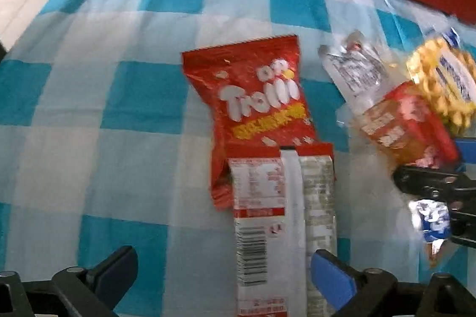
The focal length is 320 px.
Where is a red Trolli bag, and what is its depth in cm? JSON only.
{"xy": [248, 83], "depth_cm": 19.0}
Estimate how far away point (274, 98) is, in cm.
18.8
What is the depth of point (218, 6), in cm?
23.5
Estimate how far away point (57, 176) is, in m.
0.182
